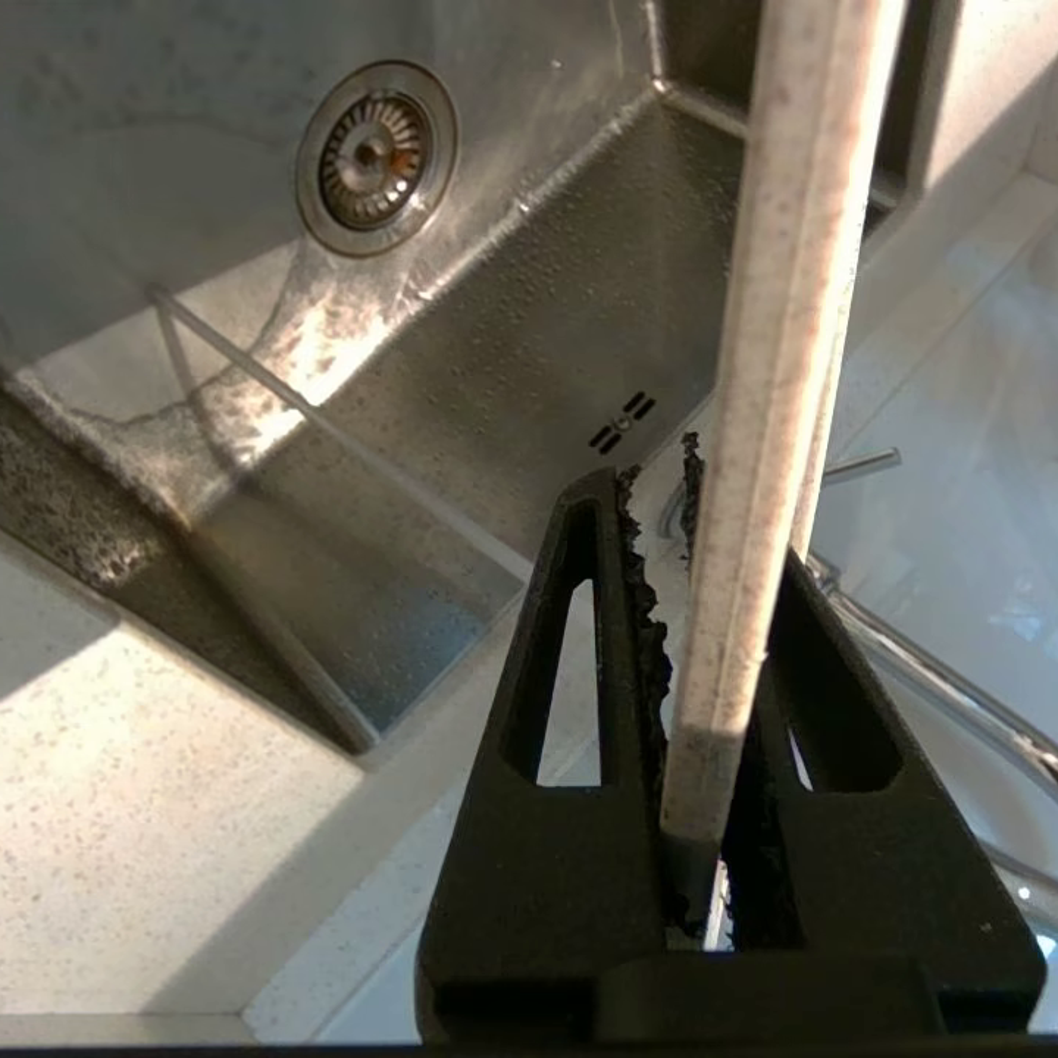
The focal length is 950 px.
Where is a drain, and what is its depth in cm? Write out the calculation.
Position in the image: (381, 134)
Opposite edges: (348, 255), (403, 64)
Span in the image = √((403 - 348)² + (255 - 64)²) = 199 px
Physical span ≈ 11.1 cm
Depth = focal length × physical span / span in the image = 950 × 11.1 / 199 = 53.0 cm
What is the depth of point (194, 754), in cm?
38.0
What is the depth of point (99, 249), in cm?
45.5
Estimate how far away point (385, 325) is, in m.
0.621
